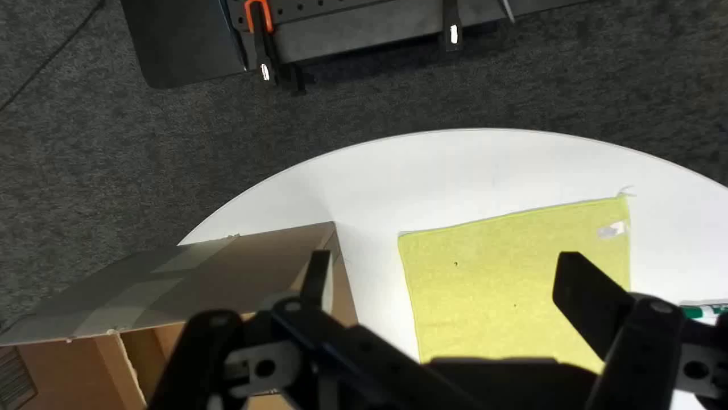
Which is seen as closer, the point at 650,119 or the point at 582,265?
the point at 582,265

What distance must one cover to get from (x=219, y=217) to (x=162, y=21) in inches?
11.33

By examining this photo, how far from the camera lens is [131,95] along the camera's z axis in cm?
144.5

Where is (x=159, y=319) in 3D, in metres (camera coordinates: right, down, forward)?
(-0.204, 0.110, 0.411)

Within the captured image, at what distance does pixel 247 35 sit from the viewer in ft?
1.781

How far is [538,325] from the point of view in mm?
624

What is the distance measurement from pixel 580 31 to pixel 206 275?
1218 mm

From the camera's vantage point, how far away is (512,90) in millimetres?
1272

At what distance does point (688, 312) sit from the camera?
0.583 metres

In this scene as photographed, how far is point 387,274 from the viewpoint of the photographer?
0.645 meters

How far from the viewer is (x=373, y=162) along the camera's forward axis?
603 millimetres

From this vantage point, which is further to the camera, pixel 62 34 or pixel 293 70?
pixel 62 34

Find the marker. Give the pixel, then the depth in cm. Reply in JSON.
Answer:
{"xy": [702, 311], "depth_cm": 58.1}

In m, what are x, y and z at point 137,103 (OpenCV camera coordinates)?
(-0.797, -0.361, 1.450)

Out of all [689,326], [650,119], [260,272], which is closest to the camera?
[689,326]

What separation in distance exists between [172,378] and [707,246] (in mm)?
685

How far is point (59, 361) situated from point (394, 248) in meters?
0.486

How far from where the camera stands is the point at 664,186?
1.803ft
